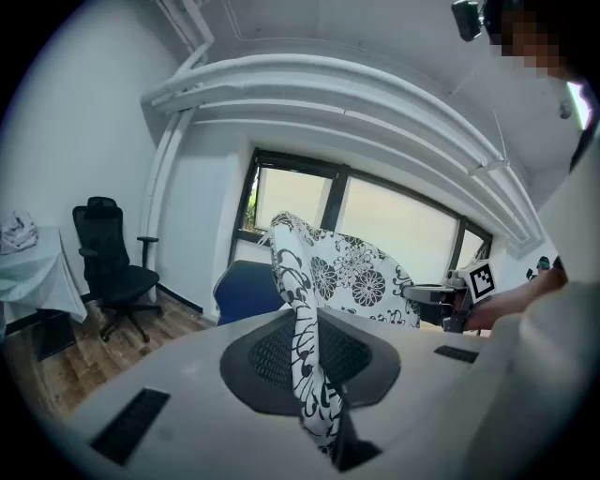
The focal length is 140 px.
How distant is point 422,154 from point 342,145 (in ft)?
1.843

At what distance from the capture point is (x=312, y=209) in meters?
1.027

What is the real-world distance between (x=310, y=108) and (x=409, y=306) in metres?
1.288

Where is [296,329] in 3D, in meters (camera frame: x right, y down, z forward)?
(-0.004, 0.068, 0.096)

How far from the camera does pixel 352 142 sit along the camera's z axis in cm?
85.6

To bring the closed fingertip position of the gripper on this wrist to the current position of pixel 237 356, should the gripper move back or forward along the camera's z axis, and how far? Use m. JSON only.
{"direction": "back", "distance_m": 0.055}

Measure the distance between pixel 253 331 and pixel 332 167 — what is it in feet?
3.684

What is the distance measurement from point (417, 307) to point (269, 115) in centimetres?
132.4

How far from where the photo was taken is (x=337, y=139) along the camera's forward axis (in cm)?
86.7

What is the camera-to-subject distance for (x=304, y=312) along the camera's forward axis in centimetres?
9.7

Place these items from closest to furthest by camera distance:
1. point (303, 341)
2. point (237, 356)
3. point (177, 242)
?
1. point (237, 356)
2. point (303, 341)
3. point (177, 242)

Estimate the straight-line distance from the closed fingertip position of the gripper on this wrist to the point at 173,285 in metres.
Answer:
1.451

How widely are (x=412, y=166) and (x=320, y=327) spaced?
3.682ft

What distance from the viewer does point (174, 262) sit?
0.922 metres

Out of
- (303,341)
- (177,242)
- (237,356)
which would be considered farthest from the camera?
(177,242)

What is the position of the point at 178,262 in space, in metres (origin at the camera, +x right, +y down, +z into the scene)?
(-0.987, 0.195, 0.917)

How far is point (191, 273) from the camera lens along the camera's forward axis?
0.910m

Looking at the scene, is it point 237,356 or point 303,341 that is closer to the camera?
point 237,356

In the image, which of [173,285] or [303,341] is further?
[173,285]

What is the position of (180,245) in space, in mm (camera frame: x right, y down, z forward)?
(-930, 49, 892)

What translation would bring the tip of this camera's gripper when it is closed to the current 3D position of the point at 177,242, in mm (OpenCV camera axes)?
(-971, -26, 783)

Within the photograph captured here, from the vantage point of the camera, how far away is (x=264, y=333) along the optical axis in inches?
2.94

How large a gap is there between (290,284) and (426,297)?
281mm

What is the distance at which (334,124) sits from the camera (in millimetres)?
871

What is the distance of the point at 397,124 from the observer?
0.676 m

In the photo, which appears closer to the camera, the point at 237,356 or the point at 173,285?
the point at 237,356
